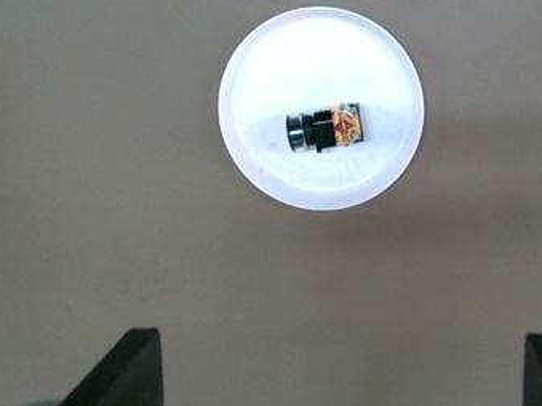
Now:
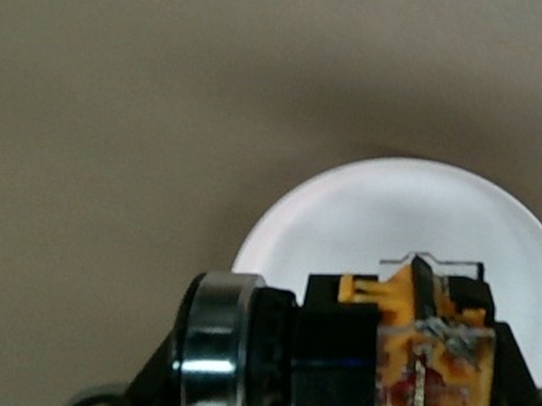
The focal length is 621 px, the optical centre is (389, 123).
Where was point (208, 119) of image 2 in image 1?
[189, 33]
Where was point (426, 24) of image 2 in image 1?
out of view
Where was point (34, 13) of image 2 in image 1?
[78, 4]
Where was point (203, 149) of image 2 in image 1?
[191, 51]
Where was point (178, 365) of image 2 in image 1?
on the gripper
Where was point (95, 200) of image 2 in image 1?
[140, 100]
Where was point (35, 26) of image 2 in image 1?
[81, 11]
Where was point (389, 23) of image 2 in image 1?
out of view
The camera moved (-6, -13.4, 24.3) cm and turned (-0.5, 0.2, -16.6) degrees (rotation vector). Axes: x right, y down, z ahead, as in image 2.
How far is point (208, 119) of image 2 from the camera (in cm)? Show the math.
Same point in image 1: (189, 33)
Lens distortion: small
Corrected for the turn = (189, 33) rotated by (0.5, -0.2, 16.6) degrees = (221, -26)
Parallax in y = -26 - 119 = -145 px
Pixels from centre = -26 - 123 = -149 px
Depth = (focal length * move down - pixels from centre * move ahead) / parallax = (621 * (-13.4) - (-149) * 24.3) / (-145) = (-8321.4 - (-3620.7)) / (-145) = -4700.7 / (-145) = 32.4 cm
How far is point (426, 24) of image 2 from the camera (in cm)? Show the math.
Same point in image 1: out of view, so can't triangulate
Depth: about 30.4 cm
